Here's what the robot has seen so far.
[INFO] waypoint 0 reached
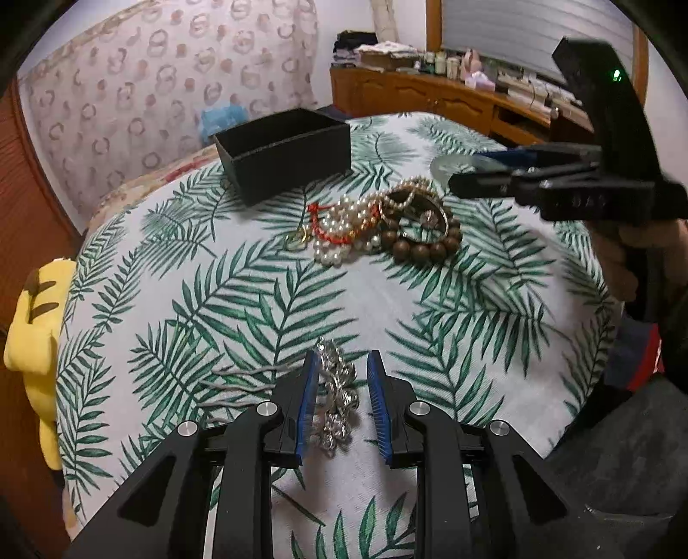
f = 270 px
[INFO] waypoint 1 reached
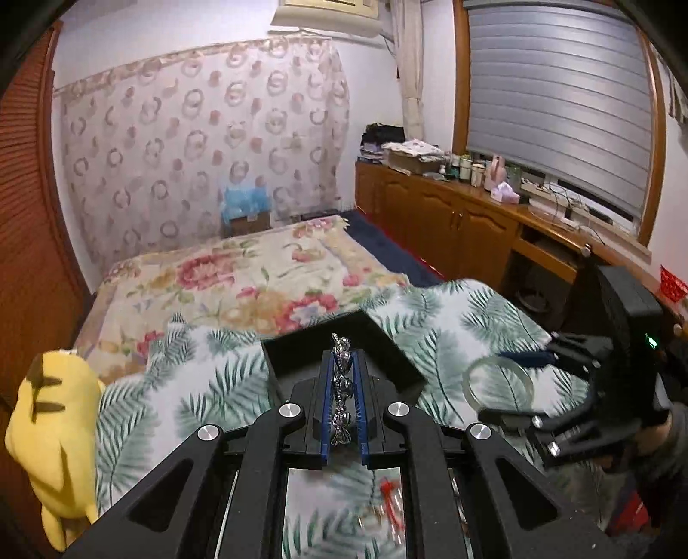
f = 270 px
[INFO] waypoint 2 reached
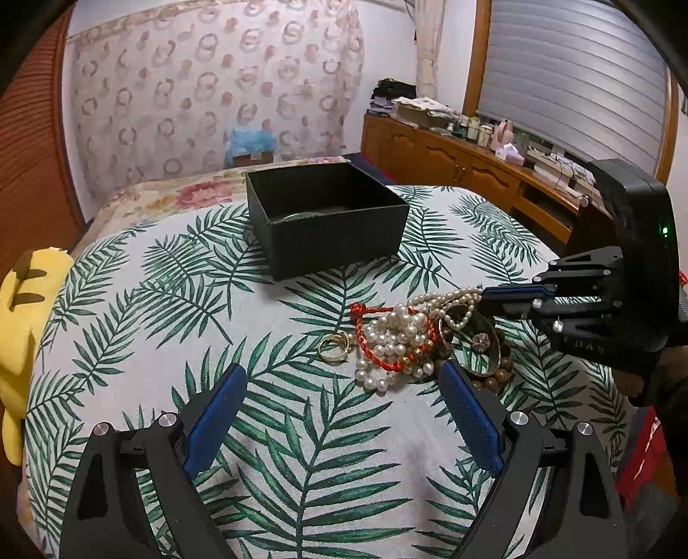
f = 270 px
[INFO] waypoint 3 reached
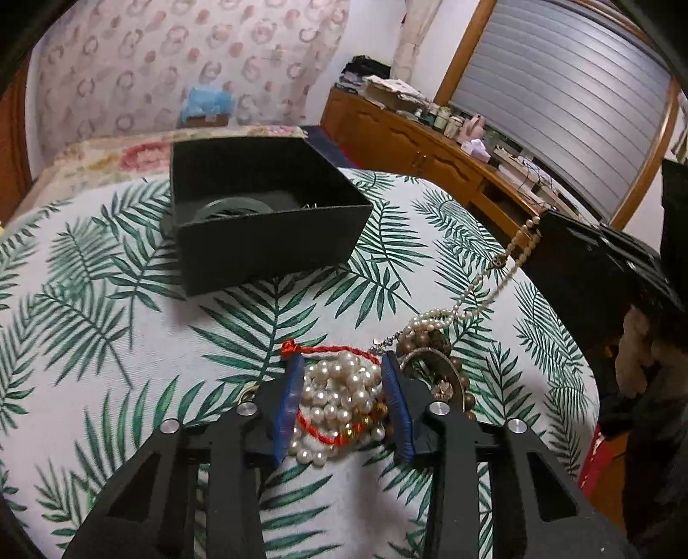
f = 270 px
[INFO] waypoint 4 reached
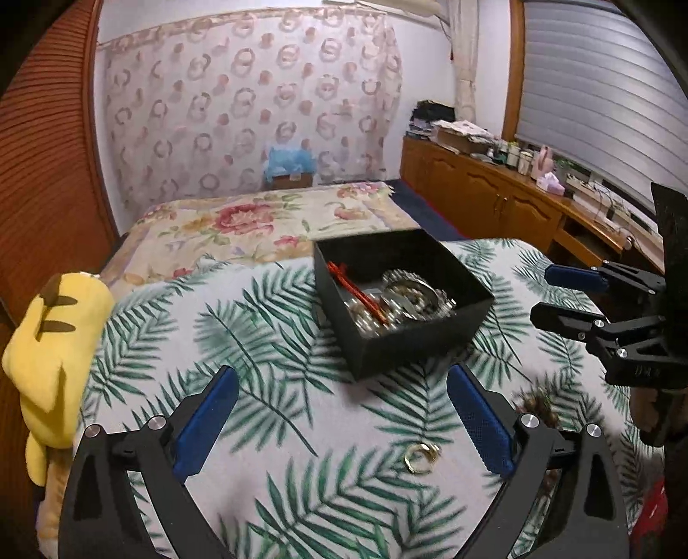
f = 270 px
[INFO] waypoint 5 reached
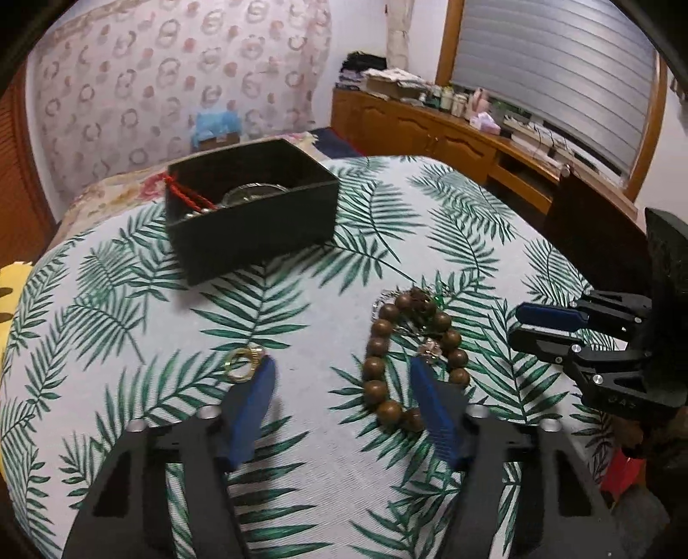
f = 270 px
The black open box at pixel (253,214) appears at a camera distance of 162 mm.
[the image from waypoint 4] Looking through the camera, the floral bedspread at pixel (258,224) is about 1002 mm away.
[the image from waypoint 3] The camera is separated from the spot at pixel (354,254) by 224 mm.
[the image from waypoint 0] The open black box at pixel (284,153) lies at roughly 222 mm from the camera.
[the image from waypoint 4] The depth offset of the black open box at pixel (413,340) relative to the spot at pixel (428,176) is -1636 mm.
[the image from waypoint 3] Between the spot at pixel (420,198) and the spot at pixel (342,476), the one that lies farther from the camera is the spot at pixel (420,198).
